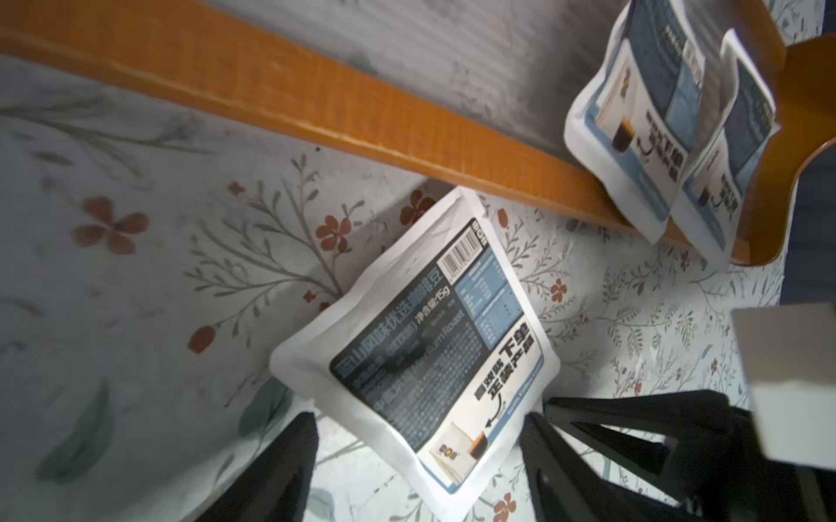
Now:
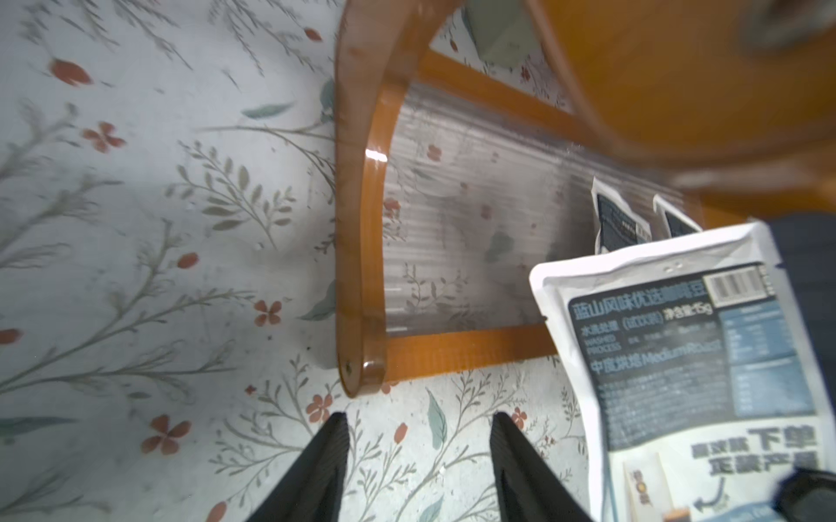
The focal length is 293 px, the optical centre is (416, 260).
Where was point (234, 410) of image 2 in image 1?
[214, 212]
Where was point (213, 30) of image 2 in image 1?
out of view
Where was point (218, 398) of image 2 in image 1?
[187, 191]
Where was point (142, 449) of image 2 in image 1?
[75, 240]
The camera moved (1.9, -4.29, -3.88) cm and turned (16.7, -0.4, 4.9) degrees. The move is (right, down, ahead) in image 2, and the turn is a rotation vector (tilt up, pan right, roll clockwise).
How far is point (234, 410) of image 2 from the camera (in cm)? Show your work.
Same point in image 1: (214, 212)
Lens distortion: small, but non-square pixels can throw off triangulation
Depth by eye ≈ 12.6 cm
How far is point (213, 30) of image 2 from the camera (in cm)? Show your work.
Same point in image 1: out of view, so can't triangulate
Depth by eye ≈ 14.7 cm
